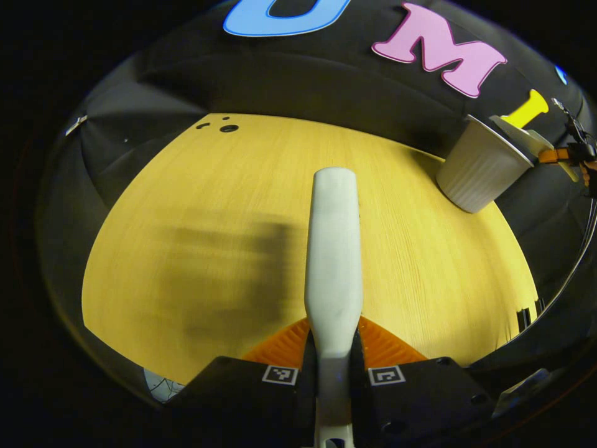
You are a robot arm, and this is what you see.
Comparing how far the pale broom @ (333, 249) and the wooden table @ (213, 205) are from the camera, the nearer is the pale broom.
